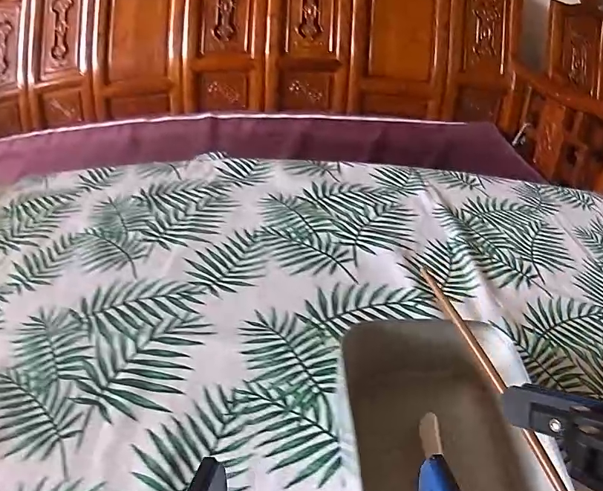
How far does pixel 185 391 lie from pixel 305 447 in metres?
0.096

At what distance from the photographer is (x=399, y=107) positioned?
1209mm

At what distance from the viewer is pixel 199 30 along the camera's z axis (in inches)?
44.37

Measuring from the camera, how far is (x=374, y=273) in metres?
0.427

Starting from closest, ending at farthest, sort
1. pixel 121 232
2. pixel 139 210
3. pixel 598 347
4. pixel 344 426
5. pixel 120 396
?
pixel 344 426, pixel 120 396, pixel 598 347, pixel 121 232, pixel 139 210

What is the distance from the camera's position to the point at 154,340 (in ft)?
1.114

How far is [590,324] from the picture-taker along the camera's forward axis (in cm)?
38.4

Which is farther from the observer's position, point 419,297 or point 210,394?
point 419,297

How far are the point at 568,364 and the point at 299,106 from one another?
3.360ft

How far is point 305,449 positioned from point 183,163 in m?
0.461

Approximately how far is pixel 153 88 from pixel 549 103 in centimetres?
101.2

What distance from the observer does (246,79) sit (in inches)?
46.43

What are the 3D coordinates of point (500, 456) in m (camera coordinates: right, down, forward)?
(0.134, 0.135, 0.260)

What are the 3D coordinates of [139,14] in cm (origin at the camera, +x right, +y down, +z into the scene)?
(-44.0, -66.3, 110.3)

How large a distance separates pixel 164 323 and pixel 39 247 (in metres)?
0.219

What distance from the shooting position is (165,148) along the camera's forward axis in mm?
969

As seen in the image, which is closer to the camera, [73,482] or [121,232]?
[73,482]

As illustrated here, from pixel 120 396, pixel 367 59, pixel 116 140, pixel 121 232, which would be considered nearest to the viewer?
pixel 120 396

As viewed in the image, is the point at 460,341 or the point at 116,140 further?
the point at 116,140

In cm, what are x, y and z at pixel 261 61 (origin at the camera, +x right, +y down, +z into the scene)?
(-11.0, -49.9, 115.8)

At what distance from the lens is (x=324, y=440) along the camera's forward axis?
274 mm

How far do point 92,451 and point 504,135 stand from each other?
1.239 meters

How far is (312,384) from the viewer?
1.026 feet
